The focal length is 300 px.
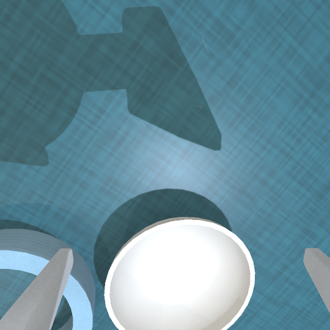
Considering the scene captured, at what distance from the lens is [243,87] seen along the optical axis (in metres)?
0.182

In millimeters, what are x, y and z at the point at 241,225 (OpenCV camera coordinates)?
(52, 42, 209)

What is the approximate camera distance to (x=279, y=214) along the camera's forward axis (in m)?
0.211

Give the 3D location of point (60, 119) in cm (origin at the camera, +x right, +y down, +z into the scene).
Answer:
(-5.9, -2.6, 17.1)

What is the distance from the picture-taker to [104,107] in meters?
0.173

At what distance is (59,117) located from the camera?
171 millimetres

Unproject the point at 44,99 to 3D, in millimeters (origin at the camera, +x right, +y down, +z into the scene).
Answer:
(-67, -36, 167)

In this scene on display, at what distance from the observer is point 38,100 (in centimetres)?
16.6

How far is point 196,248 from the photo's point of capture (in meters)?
0.204

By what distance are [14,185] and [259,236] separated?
16.4 centimetres

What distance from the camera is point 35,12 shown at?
0.154 meters

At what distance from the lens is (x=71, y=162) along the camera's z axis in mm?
179

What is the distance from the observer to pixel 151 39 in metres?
0.166
